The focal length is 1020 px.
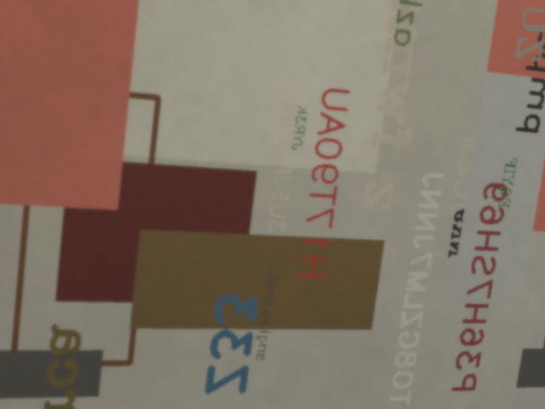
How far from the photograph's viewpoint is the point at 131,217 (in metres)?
0.295

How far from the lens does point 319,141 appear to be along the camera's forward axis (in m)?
0.314

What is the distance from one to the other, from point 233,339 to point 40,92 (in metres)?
0.097

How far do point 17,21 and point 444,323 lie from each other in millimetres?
171

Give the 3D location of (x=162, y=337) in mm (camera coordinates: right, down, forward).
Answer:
(-33, 40, 307)

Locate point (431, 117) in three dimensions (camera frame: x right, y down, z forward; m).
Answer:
(0.051, -0.028, 0.328)

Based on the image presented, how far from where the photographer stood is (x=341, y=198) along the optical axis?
32.1cm

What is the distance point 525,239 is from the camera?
35.1cm

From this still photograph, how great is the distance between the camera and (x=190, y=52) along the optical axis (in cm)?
29.2

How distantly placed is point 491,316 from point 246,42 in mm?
131

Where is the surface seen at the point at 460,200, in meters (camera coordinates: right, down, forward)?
(0.062, -0.001, 0.338)

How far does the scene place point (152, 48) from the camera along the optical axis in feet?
0.944

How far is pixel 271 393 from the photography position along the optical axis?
0.325 metres

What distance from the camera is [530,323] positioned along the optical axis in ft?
1.179

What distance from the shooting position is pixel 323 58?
1.014 ft

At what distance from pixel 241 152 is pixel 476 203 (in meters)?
0.087

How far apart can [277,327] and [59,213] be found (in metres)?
0.079
